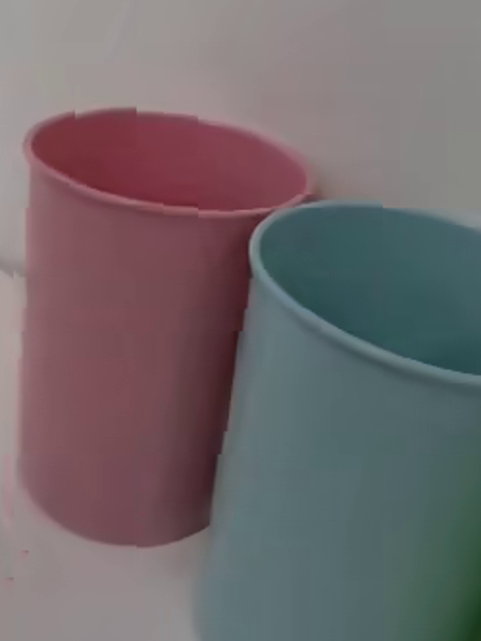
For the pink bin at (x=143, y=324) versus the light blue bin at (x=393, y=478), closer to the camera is the light blue bin.
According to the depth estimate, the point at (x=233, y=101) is 479mm from the camera.
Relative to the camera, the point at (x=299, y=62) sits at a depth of 438mm.
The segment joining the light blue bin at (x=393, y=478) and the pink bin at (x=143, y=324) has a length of 152mm.
